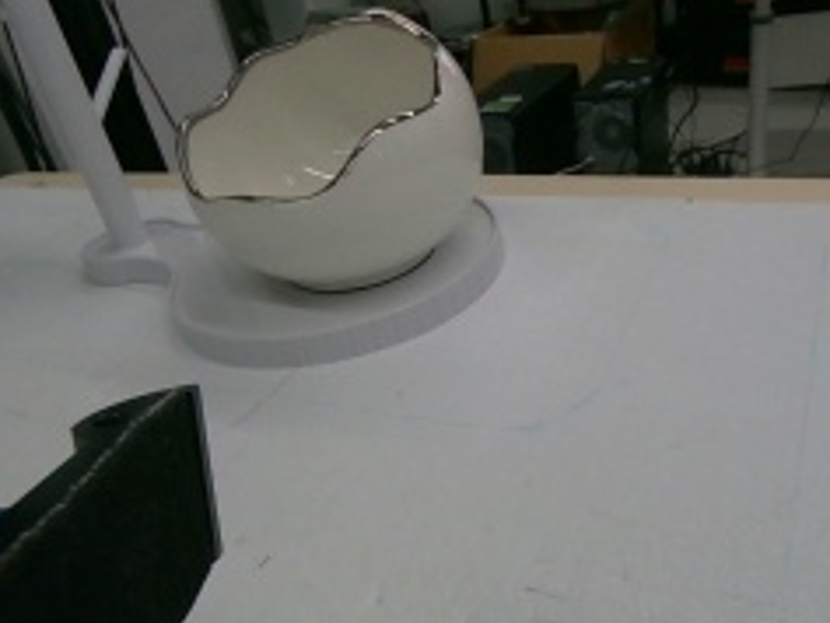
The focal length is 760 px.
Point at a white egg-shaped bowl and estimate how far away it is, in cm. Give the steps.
Location: (309, 208)
Opposite edges: (203, 226), (469, 93)
Apparent span = √((469 - 203)² + (226 - 93)²) = 297 px
Real span ≈ 12.5 cm
Distance from the camera = focal length × real span / apparent span = 760 × 12.5 / 297 = 32.0 cm
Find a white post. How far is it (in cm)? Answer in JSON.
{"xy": [40, 43], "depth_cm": 37.4}
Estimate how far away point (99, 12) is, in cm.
125.8
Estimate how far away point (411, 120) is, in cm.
29.4
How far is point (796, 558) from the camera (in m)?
0.207
